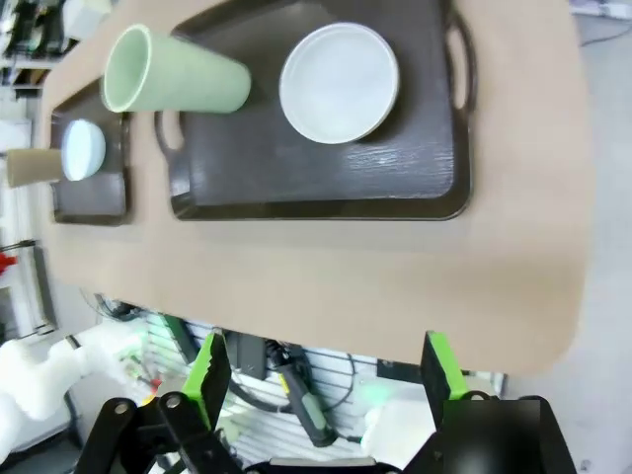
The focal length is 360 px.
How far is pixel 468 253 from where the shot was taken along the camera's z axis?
0.329 metres

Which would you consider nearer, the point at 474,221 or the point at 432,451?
the point at 432,451

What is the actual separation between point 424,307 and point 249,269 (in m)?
0.226

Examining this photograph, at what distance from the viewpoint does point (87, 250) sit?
68.5 cm

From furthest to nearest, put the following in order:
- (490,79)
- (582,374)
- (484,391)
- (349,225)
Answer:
(582,374), (349,225), (490,79), (484,391)

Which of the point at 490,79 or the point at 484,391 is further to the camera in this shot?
the point at 490,79

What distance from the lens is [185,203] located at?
47.9cm

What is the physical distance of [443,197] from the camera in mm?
325

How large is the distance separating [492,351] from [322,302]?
0.654ft

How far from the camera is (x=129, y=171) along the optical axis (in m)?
0.555

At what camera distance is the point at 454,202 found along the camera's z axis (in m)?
0.309

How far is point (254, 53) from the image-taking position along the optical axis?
0.395 meters

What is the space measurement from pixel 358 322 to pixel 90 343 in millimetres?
752

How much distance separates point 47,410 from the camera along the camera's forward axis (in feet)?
1.905

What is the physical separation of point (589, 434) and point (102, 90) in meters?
1.917

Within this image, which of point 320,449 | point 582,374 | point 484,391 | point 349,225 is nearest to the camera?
point 484,391

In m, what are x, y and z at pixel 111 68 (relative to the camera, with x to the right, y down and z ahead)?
(-0.221, -0.185, 0.301)

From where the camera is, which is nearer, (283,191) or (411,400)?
(283,191)

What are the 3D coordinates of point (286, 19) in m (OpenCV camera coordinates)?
(-0.041, -0.267, 0.367)

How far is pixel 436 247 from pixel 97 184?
0.636m

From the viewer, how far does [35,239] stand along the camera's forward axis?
3134mm

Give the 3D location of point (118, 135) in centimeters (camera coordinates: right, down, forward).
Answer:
(-36.7, -19.6, 55.7)

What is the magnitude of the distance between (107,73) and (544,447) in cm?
43.3
